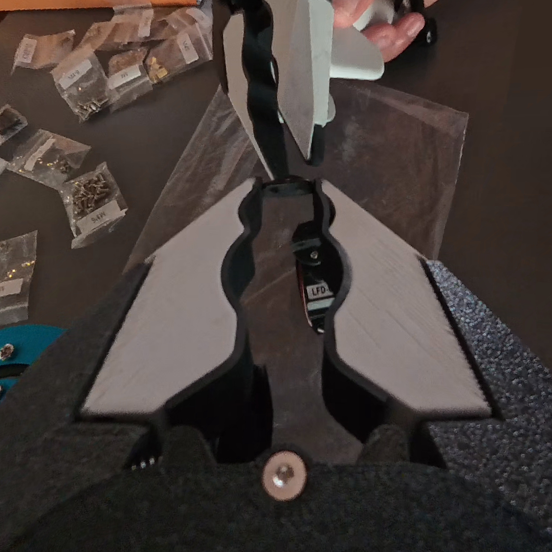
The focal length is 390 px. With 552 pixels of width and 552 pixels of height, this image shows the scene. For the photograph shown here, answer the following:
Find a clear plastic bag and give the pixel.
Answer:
[390, 157]

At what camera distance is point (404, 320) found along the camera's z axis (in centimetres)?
8.0

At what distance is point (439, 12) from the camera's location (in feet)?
0.803

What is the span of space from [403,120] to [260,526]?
23.3 cm

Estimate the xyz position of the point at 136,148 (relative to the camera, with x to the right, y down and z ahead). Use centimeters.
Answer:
(-10.1, -9.4, 27.8)

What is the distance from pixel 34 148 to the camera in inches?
11.82

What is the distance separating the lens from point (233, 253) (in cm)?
9.8

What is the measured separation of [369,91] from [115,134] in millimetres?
187

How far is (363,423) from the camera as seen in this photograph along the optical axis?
7.6cm

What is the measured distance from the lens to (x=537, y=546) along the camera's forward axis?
0.049 m

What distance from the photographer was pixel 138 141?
0.914 feet

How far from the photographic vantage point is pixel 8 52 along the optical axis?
13.67 inches

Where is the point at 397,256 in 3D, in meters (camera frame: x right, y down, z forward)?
(0.030, -0.005, 0.096)

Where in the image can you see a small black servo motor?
(316,284)

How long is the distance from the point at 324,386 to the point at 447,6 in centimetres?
28.5
